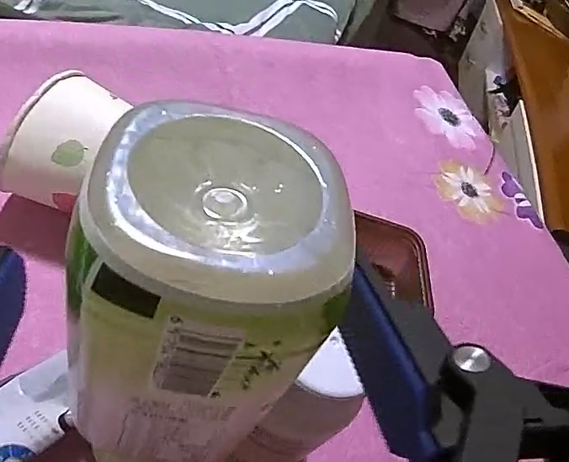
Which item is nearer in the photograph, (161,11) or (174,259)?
(174,259)

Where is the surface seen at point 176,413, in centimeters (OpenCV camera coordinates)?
(-2.1, 3.9, 10.4)

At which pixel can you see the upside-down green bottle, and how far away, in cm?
(213, 294), 7.7 cm

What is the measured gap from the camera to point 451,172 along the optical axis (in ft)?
1.317

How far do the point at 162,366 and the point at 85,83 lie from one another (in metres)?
0.212

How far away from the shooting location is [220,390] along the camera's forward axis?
9.6 centimetres

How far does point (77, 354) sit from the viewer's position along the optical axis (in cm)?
9.6

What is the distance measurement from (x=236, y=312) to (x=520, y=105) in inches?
48.11

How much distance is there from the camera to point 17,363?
19.7 cm

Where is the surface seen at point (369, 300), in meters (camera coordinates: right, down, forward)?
(0.016, 0.013, 0.097)

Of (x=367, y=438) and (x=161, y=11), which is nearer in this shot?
(x=367, y=438)

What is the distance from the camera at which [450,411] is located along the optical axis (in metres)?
0.076

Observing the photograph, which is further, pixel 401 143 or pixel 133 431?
pixel 401 143

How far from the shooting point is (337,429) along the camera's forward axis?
0.550ft

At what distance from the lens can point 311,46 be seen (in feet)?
1.436

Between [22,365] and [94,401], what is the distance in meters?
0.115

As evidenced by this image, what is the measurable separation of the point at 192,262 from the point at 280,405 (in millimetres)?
92

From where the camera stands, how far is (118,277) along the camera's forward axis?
7.5cm
